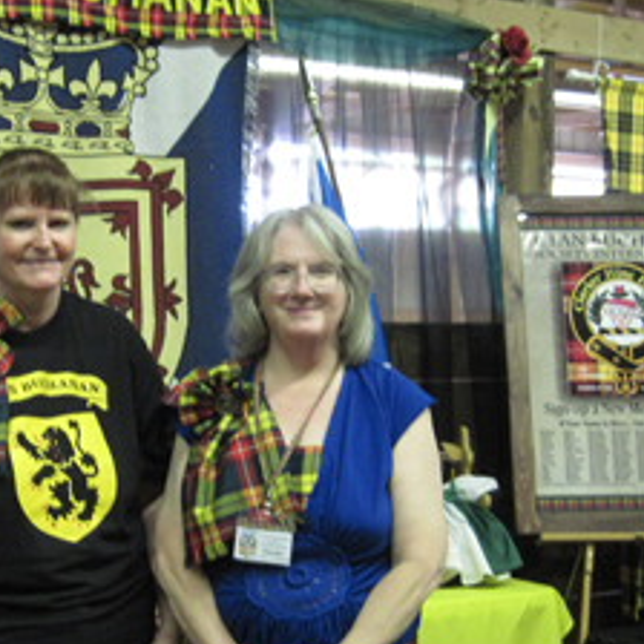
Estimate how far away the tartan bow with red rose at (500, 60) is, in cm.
297.7
